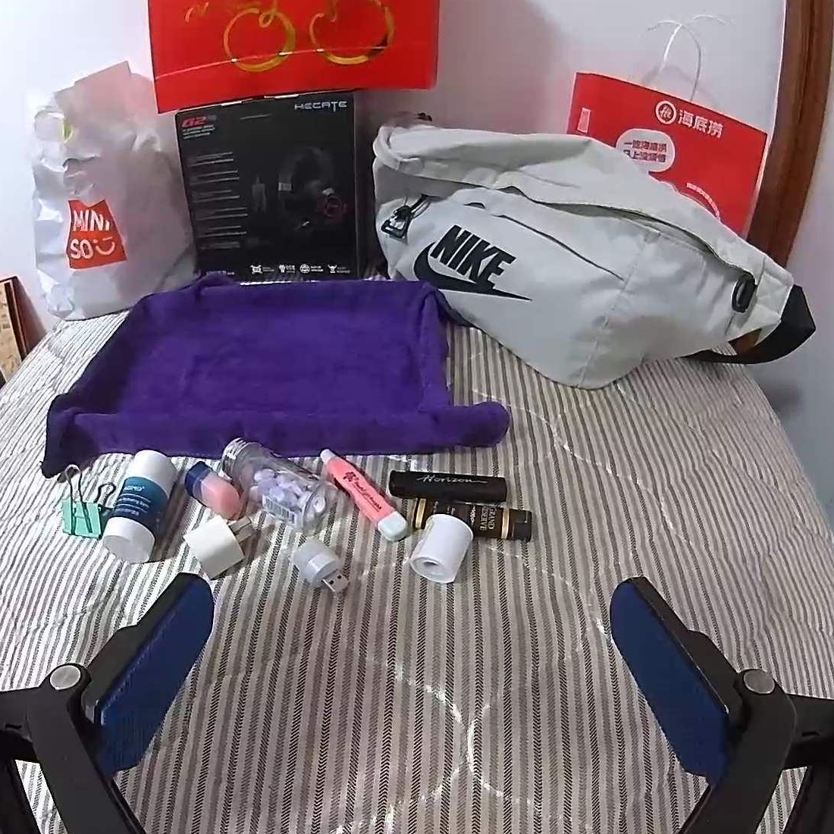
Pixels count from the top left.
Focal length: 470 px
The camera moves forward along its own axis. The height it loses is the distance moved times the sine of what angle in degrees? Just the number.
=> 43
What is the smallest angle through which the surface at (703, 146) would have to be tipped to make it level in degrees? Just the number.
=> 88
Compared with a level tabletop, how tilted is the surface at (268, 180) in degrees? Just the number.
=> 89
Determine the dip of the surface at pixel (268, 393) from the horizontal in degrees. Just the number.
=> 1
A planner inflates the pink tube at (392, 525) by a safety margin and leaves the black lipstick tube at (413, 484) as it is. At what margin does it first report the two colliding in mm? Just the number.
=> 9
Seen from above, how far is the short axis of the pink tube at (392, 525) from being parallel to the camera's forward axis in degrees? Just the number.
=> 49
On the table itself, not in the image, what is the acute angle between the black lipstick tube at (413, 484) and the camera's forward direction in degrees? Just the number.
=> 89
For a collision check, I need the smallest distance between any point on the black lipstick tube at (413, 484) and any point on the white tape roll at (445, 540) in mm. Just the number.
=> 32
